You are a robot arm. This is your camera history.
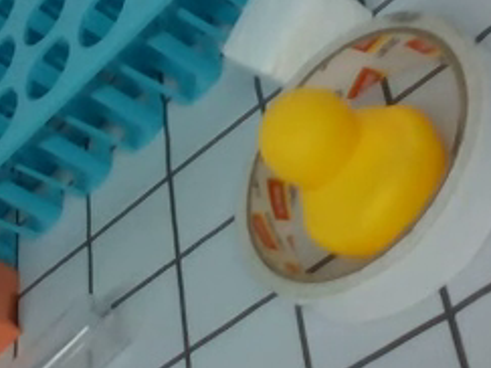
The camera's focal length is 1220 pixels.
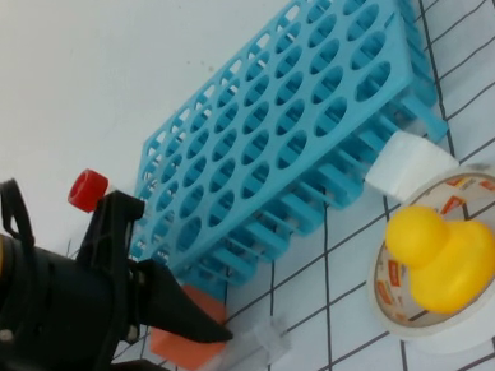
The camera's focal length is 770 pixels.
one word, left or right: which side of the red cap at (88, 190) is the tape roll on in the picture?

right

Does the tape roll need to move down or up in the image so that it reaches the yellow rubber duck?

down

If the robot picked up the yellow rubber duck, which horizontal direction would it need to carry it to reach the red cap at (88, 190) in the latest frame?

left

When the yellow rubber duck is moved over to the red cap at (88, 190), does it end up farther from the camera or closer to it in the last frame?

farther

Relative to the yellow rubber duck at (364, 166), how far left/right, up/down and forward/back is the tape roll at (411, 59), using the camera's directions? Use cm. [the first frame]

2 right, 3 up and 3 forward

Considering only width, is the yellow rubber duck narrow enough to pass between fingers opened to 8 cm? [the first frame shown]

Yes.

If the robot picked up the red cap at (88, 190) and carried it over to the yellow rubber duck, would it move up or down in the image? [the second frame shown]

down

